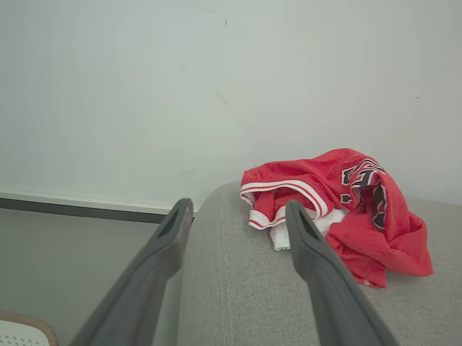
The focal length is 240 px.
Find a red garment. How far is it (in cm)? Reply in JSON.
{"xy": [339, 180], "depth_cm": 30.1}
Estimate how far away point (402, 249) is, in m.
0.251
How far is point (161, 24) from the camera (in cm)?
50.1
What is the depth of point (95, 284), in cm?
56.9
